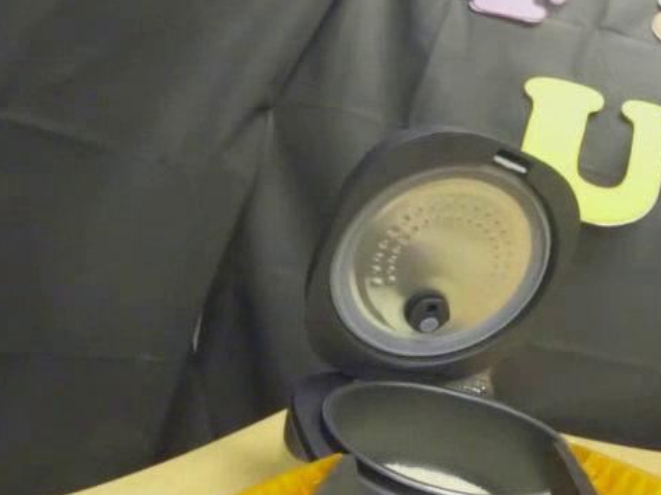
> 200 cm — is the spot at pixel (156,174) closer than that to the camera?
Yep
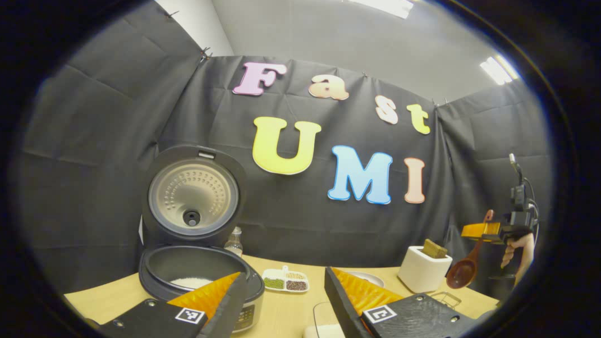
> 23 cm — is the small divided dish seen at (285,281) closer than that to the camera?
Nope
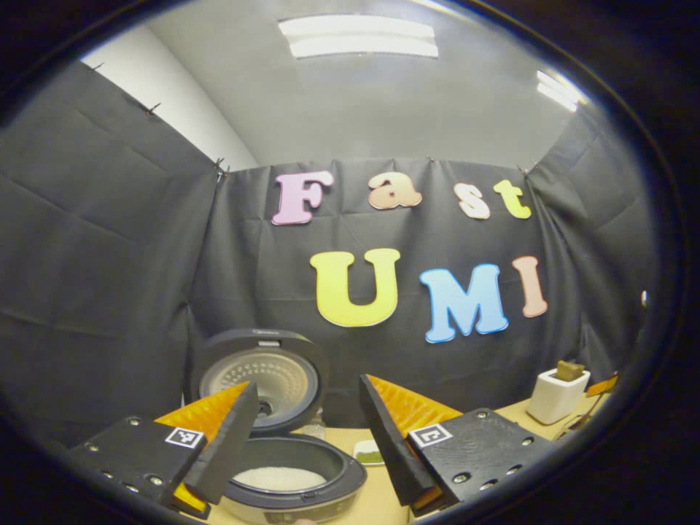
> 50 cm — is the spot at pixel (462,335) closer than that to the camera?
Nope
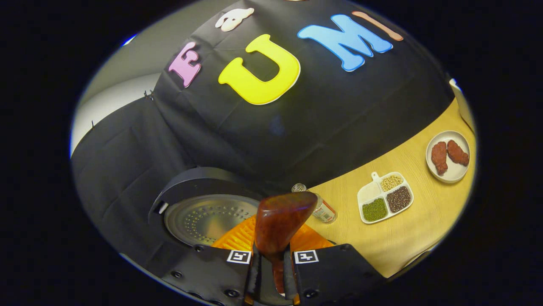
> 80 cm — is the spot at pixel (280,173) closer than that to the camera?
Yep
